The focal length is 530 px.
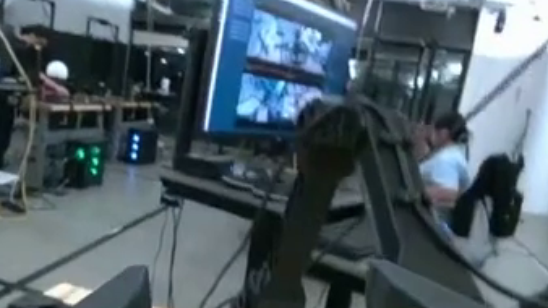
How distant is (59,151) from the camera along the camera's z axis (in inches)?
194.66

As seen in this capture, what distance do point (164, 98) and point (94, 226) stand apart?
2.350 m

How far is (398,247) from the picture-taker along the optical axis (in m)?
0.396

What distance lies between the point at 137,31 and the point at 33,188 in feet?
7.358

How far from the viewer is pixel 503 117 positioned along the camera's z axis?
18.396 ft

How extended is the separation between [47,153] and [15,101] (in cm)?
69.7

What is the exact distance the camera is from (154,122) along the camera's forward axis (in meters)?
6.102

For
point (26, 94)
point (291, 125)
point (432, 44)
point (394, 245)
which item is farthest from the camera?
point (432, 44)

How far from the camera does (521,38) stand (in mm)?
5558

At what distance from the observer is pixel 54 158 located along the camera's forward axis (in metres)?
4.887

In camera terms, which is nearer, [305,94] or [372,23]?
[305,94]

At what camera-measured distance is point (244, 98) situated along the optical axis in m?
1.412

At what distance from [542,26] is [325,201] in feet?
18.573

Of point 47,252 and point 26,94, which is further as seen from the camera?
point 26,94

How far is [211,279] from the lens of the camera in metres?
3.290

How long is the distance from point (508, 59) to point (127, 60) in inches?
154.51

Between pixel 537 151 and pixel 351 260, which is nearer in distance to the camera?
pixel 351 260

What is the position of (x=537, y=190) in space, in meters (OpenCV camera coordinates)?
(2.613, 0.381, 5.626)

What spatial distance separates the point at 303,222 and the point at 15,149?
15.822 ft

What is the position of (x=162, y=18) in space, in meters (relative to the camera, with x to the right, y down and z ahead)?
(-1.259, -1.510, 5.868)

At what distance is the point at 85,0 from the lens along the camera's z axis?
18.862 feet

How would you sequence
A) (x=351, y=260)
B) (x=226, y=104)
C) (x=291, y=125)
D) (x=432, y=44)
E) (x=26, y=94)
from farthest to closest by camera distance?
(x=432, y=44) > (x=26, y=94) > (x=291, y=125) > (x=226, y=104) > (x=351, y=260)

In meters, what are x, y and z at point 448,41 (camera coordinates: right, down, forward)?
(1.727, -1.126, 5.655)
